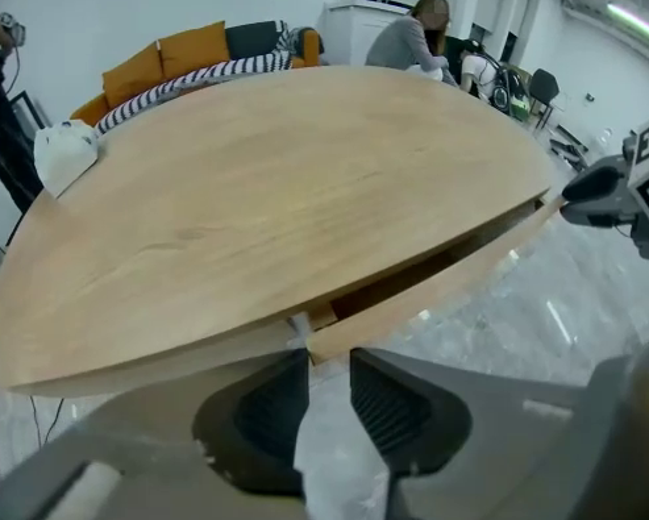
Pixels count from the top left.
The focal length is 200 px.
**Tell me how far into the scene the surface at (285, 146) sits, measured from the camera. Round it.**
About 15 centimeters

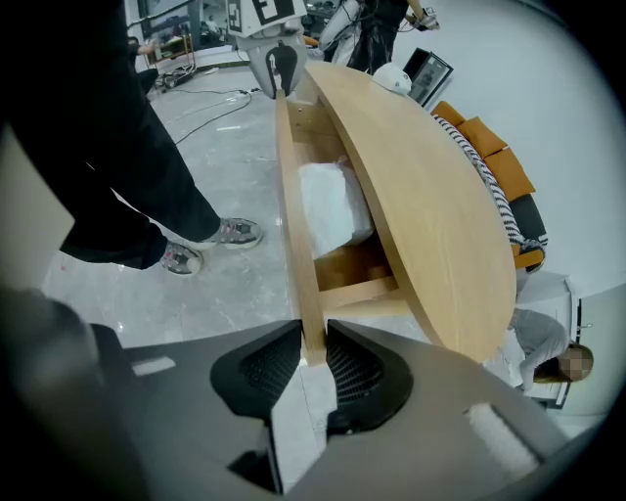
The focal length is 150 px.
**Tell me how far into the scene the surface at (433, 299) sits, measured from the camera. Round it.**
About 10 centimeters

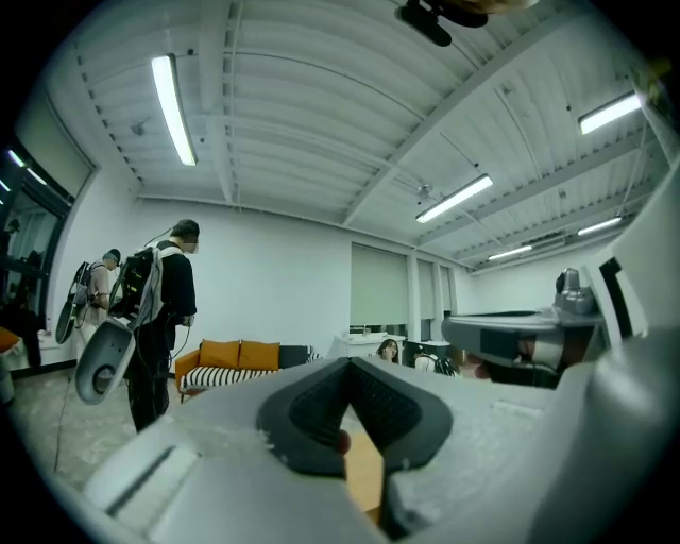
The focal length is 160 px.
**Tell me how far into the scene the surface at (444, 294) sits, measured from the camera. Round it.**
About 378 centimeters

